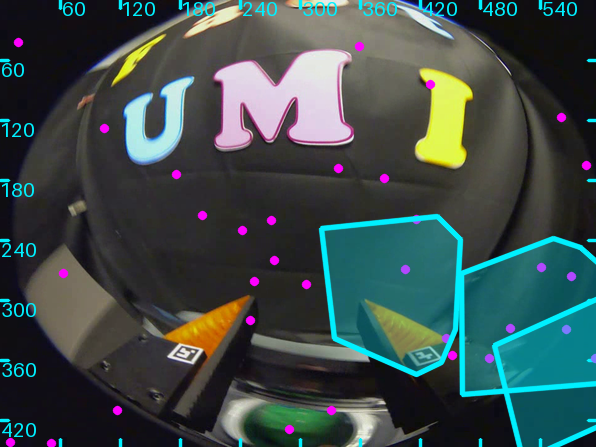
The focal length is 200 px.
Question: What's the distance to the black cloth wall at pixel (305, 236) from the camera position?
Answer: ~23.1in

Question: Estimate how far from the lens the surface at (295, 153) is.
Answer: ~19.2in

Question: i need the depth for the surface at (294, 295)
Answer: ~27.4in

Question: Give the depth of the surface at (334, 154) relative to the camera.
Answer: ~18.7in

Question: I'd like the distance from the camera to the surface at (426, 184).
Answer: ~18.5in

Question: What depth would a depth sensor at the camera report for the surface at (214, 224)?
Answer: ~24.2in

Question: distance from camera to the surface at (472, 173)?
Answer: ~16.7in

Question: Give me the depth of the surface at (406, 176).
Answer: ~18.5in

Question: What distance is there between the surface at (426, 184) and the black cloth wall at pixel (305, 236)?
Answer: ~15.6in

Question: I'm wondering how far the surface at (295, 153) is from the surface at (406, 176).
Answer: ~12.0in

